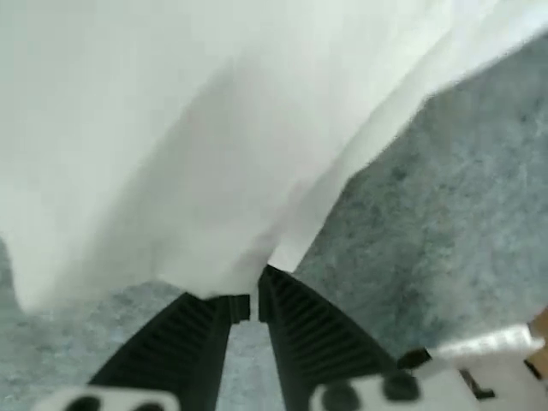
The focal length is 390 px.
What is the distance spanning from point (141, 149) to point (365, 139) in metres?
0.080

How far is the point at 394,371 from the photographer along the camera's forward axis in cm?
9.3

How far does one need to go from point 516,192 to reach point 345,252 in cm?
7.5

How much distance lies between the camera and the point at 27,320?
144 millimetres

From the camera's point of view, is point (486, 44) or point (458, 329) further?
point (458, 329)

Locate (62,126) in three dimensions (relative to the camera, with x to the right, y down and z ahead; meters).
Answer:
(-0.067, -0.026, 0.124)

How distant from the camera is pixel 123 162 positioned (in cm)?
13.4

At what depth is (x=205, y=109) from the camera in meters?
0.130

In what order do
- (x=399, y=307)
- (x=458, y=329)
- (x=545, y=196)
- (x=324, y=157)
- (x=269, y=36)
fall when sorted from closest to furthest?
(x=269, y=36) < (x=324, y=157) < (x=545, y=196) < (x=399, y=307) < (x=458, y=329)

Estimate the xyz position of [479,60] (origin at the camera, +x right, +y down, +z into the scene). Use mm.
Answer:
(65, -46, 122)

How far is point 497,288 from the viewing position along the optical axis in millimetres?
201

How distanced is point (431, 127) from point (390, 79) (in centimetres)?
2.2

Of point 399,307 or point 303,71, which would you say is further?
point 399,307

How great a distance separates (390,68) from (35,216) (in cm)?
12.9

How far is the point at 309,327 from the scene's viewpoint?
0.366ft

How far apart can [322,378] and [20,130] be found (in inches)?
4.50

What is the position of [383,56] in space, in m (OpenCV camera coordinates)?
(0.038, -0.051, 0.132)

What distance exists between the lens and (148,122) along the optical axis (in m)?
0.131

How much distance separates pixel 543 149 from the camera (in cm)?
14.9

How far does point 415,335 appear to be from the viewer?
21.8 centimetres

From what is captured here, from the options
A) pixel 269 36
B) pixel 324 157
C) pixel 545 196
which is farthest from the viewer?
pixel 545 196

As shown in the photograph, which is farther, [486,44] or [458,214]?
[458,214]
